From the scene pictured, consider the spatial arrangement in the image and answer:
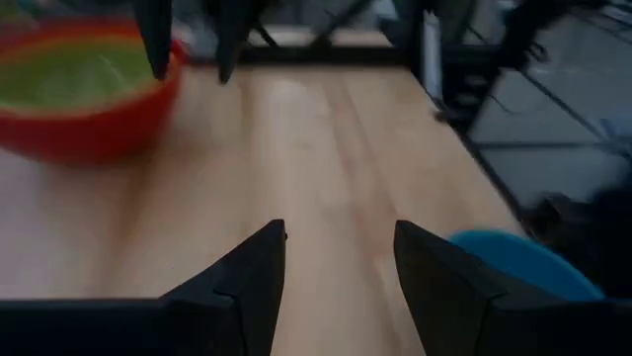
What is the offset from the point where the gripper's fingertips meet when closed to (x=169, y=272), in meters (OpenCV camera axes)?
(-0.157, 0.071, 0.204)

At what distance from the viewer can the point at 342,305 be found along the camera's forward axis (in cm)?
30.5

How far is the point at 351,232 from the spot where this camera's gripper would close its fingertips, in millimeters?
260

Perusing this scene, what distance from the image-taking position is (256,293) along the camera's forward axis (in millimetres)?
68

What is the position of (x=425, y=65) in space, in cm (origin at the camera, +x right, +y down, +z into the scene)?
(21.1, -22.7, 62.6)

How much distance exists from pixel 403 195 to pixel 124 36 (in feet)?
1.45

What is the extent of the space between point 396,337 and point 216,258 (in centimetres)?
19.1

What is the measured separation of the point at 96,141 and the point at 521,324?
409mm

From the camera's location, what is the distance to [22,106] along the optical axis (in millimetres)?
384

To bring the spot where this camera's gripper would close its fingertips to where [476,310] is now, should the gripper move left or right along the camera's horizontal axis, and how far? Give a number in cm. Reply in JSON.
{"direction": "right", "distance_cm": 2.1}

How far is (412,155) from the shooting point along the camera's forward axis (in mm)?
473

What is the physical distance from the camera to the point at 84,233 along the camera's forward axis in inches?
13.24

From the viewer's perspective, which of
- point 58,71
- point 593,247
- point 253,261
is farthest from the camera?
point 58,71

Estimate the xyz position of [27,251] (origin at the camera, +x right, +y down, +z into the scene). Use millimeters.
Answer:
(-292, 71, 317)

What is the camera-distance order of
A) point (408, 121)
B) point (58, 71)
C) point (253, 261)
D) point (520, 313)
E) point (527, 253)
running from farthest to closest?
point (408, 121), point (58, 71), point (527, 253), point (253, 261), point (520, 313)

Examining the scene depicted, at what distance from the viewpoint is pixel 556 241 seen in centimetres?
36.5

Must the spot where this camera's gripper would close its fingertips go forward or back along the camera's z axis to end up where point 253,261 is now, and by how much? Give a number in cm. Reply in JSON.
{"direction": "back", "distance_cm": 3.7}

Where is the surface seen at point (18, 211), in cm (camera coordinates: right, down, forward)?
(-33.1, 3.3, 35.0)

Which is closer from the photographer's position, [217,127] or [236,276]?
[236,276]

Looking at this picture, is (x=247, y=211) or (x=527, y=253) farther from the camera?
(x=247, y=211)

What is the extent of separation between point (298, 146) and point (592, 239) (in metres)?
0.38

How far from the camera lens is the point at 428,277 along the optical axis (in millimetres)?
81

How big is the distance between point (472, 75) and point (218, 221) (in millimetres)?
636

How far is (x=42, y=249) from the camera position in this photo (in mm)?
320

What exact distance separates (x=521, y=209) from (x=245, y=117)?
411 millimetres

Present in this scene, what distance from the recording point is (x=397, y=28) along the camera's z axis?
2.226 ft
